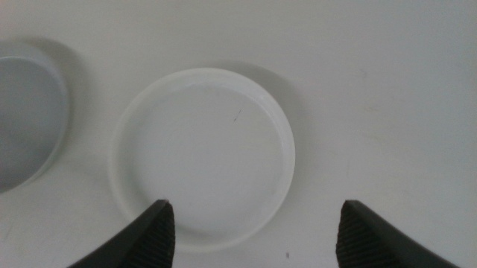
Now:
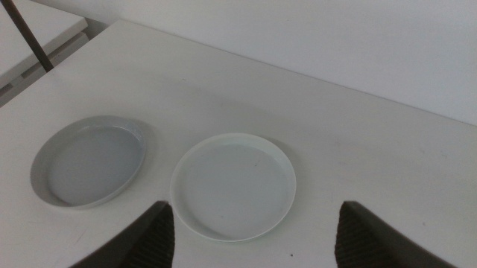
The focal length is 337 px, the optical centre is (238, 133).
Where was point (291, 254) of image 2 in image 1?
[287, 255]
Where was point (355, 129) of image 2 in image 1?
[390, 47]
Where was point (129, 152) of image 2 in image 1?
[52, 104]
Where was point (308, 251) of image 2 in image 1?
[310, 250]
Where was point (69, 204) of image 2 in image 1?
out of view
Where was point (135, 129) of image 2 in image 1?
[54, 65]
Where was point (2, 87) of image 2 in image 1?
out of view
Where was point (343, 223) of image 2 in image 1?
on the gripper
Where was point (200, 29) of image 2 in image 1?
out of view
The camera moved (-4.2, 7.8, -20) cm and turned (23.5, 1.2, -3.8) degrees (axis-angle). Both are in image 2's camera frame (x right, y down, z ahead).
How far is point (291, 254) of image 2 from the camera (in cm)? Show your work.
Match in image 1: (287, 255)
Lens distortion: small
Corrected for the turn = (287, 255) rotated by (-23.5, -1.2, 3.8) degrees = (277, 455)
Shift in y = 455 - 254 = 201 px
Pixels from centre = 455 - 133 = 322 px
Depth = (focal length × move down - pixels from centre × move ahead) / shift = (337 × 7.8 - 322 × (-20)) / 201 = (2628.6 - (-6440)) / 201 = 9068.6 / 201 = 45.1 cm
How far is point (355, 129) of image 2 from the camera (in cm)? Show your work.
Match in image 1: (390, 47)
Lens distortion: small
Corrected for the turn = (390, 47) rotated by (-23.5, -1.2, 3.8) degrees = (380, 197)
Shift in y = 197 - 129 = 68 px
Pixels from centre = 197 - 133 = 64 px
Depth = (focal length × move down - pixels from centre × move ahead) / shift = (337 × 7.8 - 64 × (-20)) / 68 = (2628.6 - (-1280)) / 68 = 3908.6 / 68 = 57.5 cm
